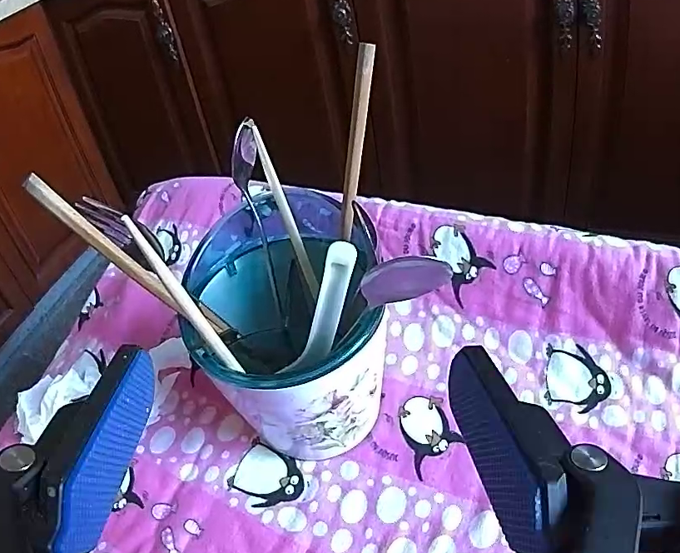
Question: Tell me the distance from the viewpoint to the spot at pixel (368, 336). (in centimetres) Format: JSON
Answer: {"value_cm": 26}

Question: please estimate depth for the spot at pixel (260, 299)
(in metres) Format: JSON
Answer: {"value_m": 0.34}

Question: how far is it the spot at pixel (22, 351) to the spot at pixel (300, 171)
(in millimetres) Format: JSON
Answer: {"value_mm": 858}

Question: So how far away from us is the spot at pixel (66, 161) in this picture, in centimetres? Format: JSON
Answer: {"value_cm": 119}

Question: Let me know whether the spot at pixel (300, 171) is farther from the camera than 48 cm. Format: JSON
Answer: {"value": true}

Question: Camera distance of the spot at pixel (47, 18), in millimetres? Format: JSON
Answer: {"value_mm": 1016}

